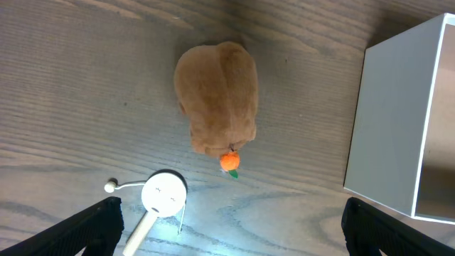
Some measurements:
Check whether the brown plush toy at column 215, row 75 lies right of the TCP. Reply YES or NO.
NO
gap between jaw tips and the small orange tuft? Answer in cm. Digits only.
14.0
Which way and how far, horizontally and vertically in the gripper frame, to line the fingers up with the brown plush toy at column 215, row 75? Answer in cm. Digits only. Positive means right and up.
(-1.1, 2.6)
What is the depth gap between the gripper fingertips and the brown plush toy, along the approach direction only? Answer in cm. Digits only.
12.6
